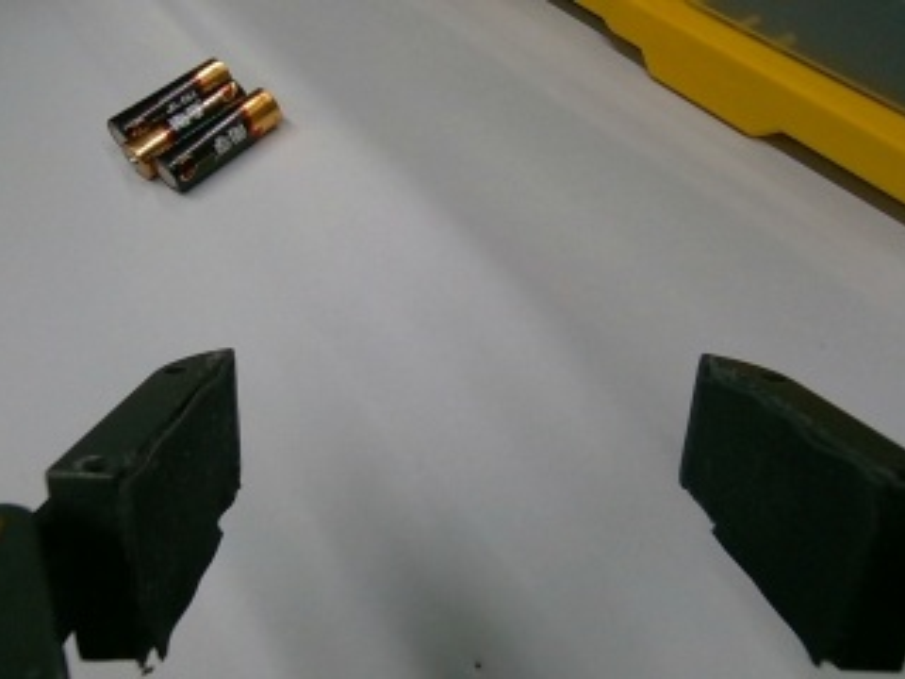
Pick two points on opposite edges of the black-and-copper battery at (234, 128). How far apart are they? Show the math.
Real size ≈ 5.0 cm
Edge pixels: (163, 180), (273, 101)
Apparent size = √((273 − 163)² + (180 − 101)²) = 135 px
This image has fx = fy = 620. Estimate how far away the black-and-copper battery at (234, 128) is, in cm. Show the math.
Depth = focal length × real size / apparent size = 620 × 5.0 / 135 = 23.0 cm
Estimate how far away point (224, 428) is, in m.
0.088
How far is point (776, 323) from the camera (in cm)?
18.1
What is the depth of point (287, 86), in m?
0.250
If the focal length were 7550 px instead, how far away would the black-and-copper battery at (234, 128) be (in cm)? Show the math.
Depth = focal length × real size / apparent size = 7550 × 5.0 / 135 = 279.6 cm
